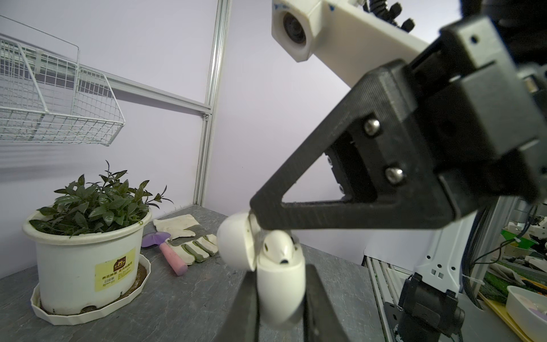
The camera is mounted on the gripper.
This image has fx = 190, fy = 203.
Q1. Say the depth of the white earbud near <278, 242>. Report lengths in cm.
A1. Depth: 8.0 cm.

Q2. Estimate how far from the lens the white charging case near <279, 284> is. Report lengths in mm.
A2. Depth: 73 mm.

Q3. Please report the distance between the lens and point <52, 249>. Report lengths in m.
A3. 0.275 m, roughly.

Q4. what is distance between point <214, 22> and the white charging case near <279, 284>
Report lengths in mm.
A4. Looks like 953 mm.

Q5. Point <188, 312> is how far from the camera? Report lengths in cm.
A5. 36.1 cm.

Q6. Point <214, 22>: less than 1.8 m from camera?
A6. yes

